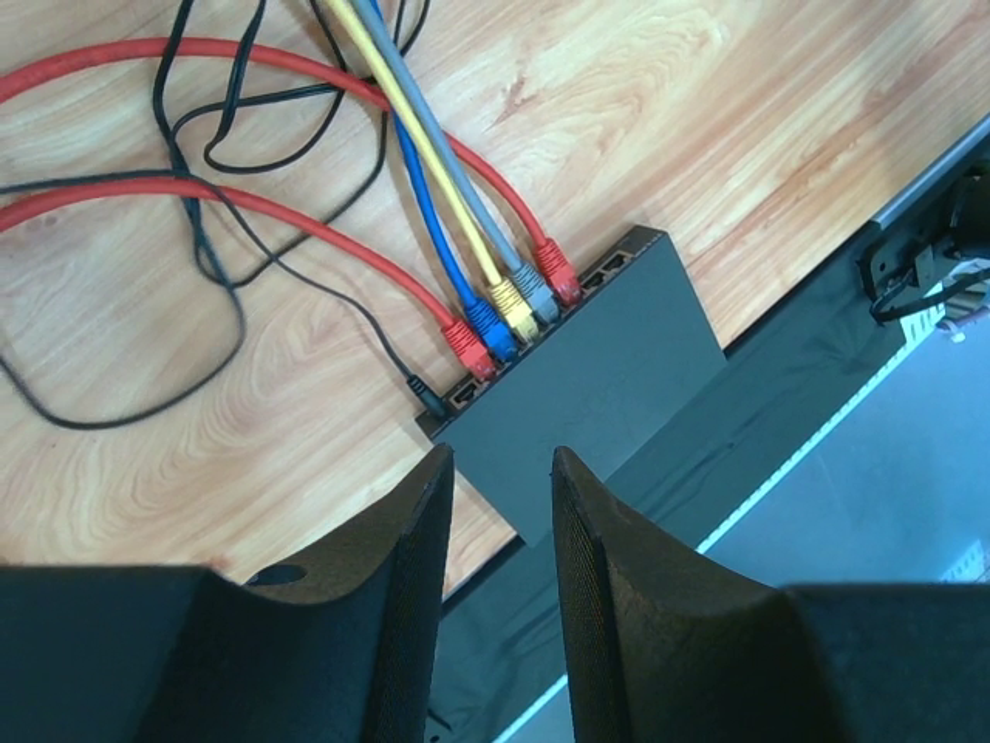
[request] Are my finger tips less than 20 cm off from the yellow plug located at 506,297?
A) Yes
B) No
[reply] A)
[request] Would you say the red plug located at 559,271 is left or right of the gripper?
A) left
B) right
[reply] B)
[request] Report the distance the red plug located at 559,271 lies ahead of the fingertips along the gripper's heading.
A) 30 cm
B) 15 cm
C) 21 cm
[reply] B)
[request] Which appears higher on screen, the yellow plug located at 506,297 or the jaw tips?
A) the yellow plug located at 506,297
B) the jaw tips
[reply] A)
